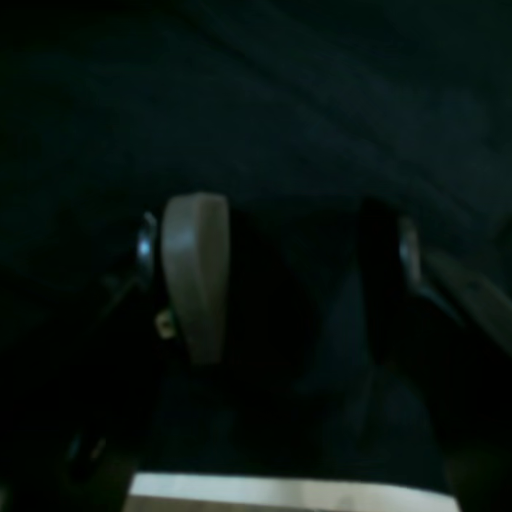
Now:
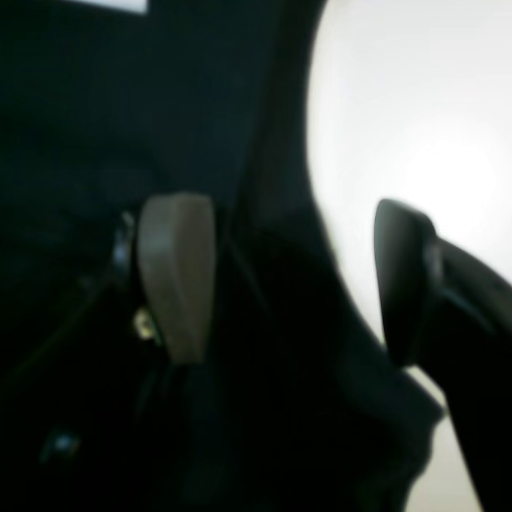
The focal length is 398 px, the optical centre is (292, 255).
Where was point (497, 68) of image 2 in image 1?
out of view
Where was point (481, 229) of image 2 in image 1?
out of view
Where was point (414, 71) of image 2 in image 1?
out of view
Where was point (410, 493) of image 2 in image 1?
out of view
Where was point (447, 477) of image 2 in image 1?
out of view
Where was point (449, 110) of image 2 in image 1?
out of view
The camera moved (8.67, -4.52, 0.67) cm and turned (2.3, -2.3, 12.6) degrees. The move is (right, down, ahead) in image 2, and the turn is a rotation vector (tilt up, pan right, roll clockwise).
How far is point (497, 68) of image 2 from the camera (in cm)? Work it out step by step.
In image 1: out of view, so can't triangulate
Depth by eye ≈ 13.7 cm
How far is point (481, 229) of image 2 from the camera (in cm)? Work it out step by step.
In image 1: out of view, so can't triangulate
Depth by eye ≈ 14.0 cm
